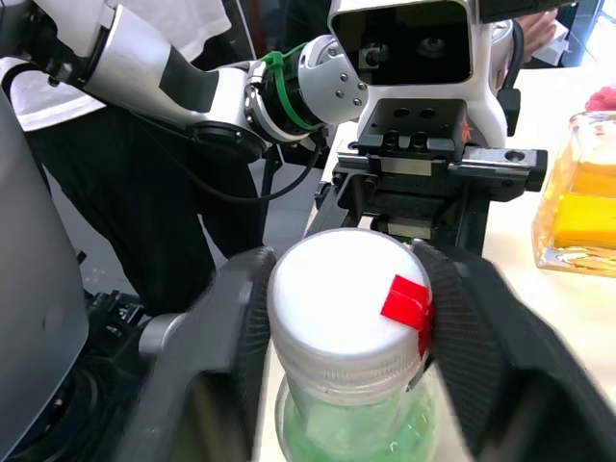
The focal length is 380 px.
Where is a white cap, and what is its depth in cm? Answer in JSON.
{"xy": [349, 355], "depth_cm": 7.2}
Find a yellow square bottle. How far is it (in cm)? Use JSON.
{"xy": [574, 226], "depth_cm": 27.9}
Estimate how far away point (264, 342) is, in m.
0.080
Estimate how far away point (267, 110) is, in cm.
27.7
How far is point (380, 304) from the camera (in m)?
0.079
